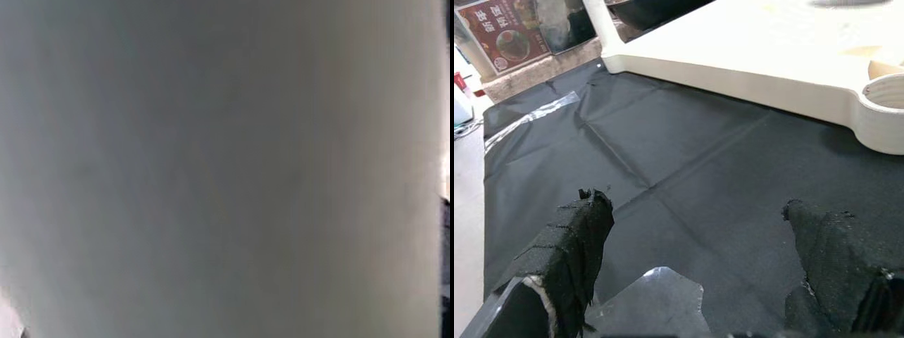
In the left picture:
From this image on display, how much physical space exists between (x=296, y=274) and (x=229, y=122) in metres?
0.019

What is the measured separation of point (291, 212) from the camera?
0.174 ft

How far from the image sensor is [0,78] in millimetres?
44

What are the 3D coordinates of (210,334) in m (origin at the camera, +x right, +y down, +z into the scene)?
(-0.002, 0.018, 0.058)

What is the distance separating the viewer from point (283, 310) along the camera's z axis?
58 mm

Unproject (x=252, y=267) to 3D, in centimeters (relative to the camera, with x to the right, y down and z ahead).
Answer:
(0.3, 1.0, 5.5)

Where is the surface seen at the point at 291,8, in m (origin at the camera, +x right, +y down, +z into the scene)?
(0.006, -0.014, 0.044)

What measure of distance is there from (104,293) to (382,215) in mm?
31

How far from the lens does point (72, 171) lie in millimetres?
48

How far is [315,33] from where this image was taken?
0.151ft

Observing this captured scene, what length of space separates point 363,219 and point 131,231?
2.4 centimetres

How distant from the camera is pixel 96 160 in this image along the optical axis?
4.7 cm

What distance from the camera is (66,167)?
0.048m

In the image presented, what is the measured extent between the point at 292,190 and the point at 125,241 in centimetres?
1.7

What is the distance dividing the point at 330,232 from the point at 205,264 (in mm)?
13

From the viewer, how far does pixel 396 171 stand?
57mm

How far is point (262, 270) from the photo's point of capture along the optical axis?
0.182ft

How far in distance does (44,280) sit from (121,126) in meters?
0.022
